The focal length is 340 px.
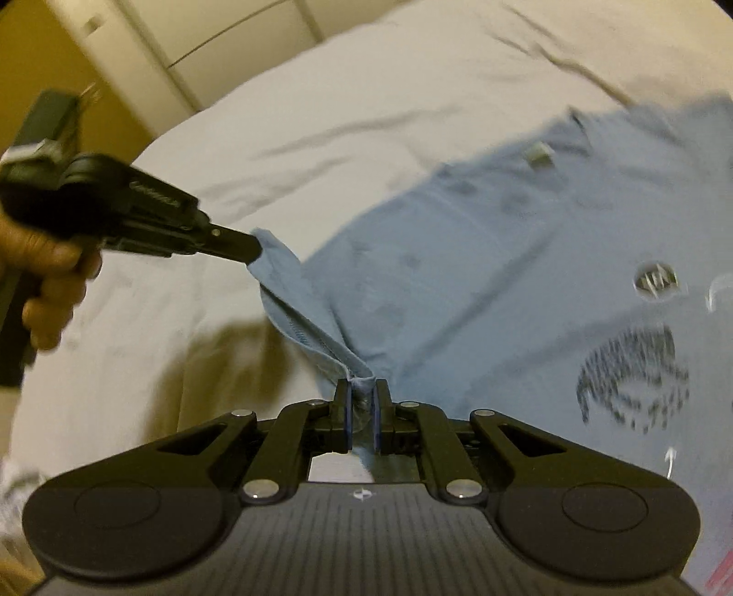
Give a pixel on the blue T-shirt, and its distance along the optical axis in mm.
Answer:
(504, 257), 239 mm

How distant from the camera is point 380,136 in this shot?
383 mm

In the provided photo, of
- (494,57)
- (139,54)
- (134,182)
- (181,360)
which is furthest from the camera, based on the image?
(139,54)

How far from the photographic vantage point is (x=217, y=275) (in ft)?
1.145

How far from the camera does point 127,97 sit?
1.324 meters

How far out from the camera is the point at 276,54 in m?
1.327

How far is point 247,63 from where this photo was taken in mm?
1321

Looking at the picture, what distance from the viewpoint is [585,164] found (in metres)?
0.252

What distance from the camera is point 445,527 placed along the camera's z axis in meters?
0.045

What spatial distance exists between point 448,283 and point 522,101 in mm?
292

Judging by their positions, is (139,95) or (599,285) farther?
(139,95)

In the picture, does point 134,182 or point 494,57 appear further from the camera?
point 494,57

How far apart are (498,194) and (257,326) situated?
24.3 cm

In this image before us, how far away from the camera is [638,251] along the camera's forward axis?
7.57 inches

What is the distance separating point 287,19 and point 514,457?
6.119ft

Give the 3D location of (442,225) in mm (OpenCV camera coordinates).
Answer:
(70, -67, 278)

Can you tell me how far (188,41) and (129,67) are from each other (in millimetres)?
421

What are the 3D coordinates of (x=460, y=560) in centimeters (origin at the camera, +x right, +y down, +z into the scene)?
(1.5, 3.8, 3.8)
